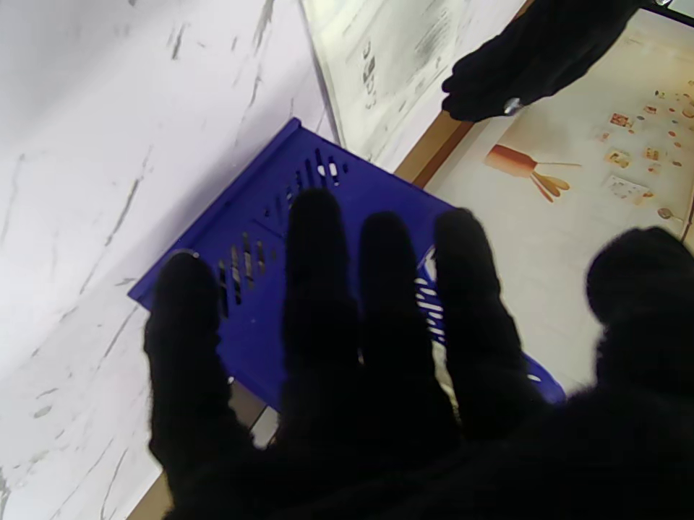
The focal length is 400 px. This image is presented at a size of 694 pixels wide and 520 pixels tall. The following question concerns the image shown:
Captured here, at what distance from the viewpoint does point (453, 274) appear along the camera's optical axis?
11.7 centimetres

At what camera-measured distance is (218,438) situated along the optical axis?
9.0 centimetres

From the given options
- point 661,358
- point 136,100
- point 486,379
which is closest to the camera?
point 661,358

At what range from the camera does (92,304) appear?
0.217 metres

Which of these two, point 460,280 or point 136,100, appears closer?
point 460,280

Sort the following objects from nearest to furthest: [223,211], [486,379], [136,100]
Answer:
[486,379], [136,100], [223,211]

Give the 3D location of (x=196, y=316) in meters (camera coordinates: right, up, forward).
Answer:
(-0.038, -0.015, 0.100)

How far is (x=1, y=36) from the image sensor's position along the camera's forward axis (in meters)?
0.118

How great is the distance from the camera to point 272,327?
8.57 inches

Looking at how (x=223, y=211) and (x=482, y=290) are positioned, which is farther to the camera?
(x=223, y=211)

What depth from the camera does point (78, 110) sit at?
15.3cm

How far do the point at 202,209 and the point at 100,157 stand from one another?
0.091 meters

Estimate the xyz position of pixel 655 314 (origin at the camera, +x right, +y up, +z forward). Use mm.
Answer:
(52, -9, 66)

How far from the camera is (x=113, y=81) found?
0.159m

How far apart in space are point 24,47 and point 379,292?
13.9 cm

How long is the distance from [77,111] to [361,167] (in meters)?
0.164

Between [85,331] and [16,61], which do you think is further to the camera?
[85,331]

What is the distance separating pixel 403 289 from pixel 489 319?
2.5 cm

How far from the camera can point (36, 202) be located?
0.157 metres

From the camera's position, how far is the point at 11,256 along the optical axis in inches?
6.25

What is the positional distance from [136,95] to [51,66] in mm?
40

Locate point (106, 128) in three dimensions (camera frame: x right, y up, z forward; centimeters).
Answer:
(-10.4, 5.7, 16.8)

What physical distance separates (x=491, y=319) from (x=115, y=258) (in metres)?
0.199
